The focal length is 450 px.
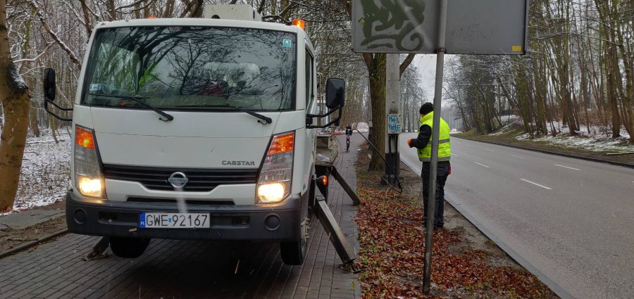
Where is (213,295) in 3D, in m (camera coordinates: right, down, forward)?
(-0.93, 1.32, 4.09)

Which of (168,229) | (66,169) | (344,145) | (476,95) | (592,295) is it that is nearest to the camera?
(168,229)

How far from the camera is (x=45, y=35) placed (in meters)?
24.7

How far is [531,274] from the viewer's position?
495 centimetres

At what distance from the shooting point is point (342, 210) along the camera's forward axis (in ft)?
27.8

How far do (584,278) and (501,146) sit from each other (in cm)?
3200

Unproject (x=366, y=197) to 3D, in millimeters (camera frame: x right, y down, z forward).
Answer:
(1074, 1036, 9828)

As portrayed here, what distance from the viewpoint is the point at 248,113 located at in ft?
12.5

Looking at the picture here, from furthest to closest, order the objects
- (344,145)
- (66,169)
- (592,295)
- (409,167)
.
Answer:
(344,145)
(66,169)
(409,167)
(592,295)

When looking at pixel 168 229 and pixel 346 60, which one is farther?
pixel 346 60

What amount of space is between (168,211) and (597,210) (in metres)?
8.19

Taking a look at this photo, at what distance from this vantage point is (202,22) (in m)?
4.27

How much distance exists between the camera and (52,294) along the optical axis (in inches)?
159

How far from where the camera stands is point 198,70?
4.10 m

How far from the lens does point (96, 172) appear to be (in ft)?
12.7

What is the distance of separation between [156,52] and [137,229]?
1607 millimetres

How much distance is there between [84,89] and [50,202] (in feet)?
26.9

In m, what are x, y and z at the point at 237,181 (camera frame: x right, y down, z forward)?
(-0.67, 0.27, 3.82)

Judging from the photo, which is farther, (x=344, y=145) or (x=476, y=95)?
(x=476, y=95)

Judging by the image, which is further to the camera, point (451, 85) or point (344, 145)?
point (451, 85)

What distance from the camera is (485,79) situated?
45.6 m

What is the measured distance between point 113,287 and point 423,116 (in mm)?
5036

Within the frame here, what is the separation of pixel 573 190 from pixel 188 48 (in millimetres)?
10420
